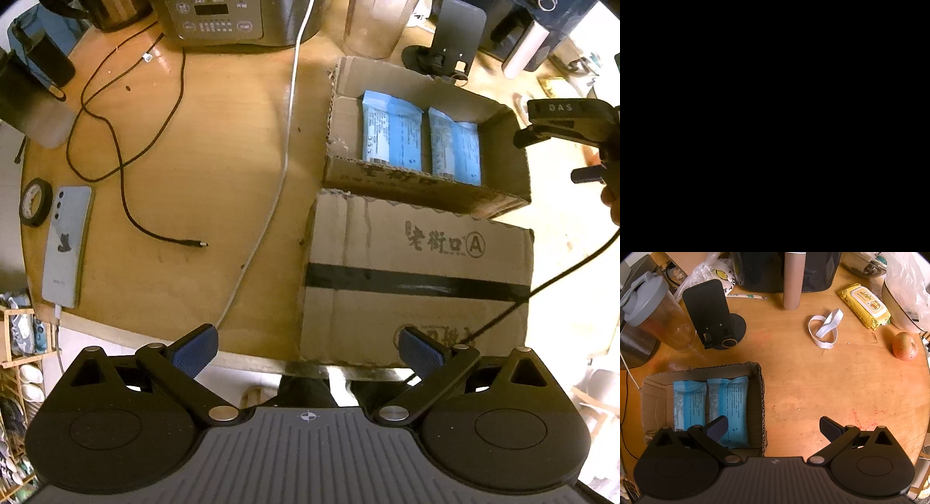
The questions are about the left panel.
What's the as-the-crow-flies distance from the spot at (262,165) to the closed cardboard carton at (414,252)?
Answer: 18.2 cm
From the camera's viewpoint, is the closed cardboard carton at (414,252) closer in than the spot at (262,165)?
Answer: Yes
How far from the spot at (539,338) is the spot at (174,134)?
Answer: 54.9 cm
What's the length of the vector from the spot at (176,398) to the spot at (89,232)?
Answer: 32.0 cm
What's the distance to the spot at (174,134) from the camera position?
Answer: 29.1 cm
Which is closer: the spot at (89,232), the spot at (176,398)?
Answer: The spot at (176,398)
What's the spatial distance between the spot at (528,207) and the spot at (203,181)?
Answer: 42.2 cm
